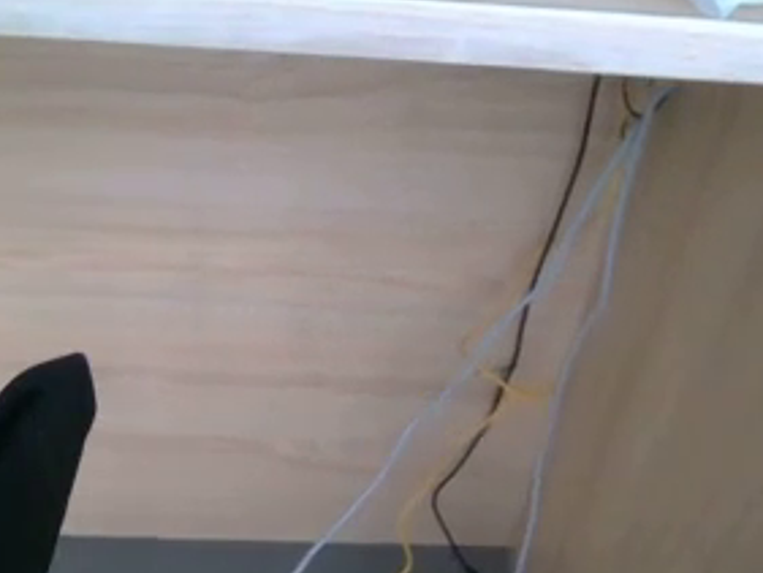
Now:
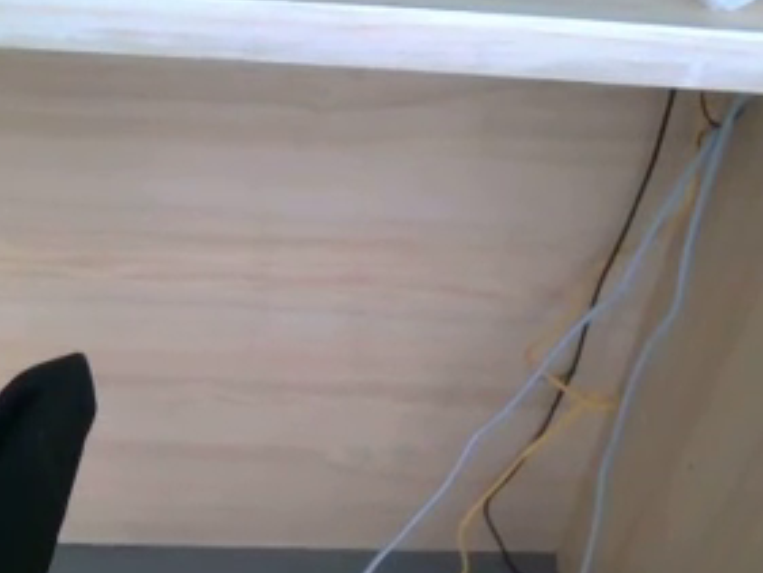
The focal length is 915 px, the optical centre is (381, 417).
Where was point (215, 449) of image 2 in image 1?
[161, 440]
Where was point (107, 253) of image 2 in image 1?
[41, 243]
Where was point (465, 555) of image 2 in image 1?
[408, 547]
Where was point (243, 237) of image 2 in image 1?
[176, 227]
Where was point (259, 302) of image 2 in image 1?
[196, 293]
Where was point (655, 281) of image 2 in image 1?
[588, 273]
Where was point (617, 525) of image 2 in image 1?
[558, 518]
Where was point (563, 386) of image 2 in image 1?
[501, 380]
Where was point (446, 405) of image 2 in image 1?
[389, 398]
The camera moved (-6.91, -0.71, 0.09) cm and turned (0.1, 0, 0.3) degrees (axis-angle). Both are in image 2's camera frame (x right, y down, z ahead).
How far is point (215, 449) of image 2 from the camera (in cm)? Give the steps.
Same point in image 1: (161, 440)
Lens distortion: small
Without the rotation = (161, 440) rotated by (-0.1, 0, -0.3) degrees = (161, 443)
Parallax in x = 161 - 215 = -54 px
Pixels from centre = 161 - 381 = -220 px
Depth = (focal length * move right - pixels from centre * move ahead) / parallax = (915 * (-6.91) - (-220) * 0.09) / (-54) = (-6322.65 - (-19.8)) / (-54) = -6302.85 / (-54) = 116.7 cm
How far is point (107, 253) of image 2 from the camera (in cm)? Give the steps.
Same point in image 1: (41, 243)
Lens distortion: small
Without the rotation = (41, 243) rotated by (-0.1, 0, -0.3) degrees = (40, 246)
Parallax in x = 40 - 107 = -67 px
Pixels from centre = 40 - 381 = -341 px
Depth = (focal length * move right - pixels from centre * move ahead) / parallax = (915 * (-6.91) - (-341) * 0.09) / (-67) = (-6322.65 - (-30.69)) / (-67) = -6291.96 / (-67) = 93.9 cm
